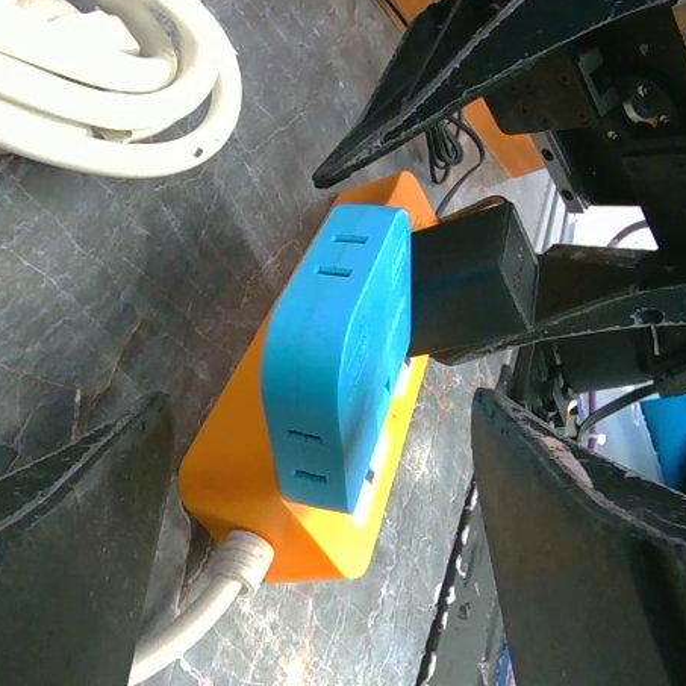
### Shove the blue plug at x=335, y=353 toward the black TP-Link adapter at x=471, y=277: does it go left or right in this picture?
Right.

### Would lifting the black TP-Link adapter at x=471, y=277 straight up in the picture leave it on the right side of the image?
Yes.

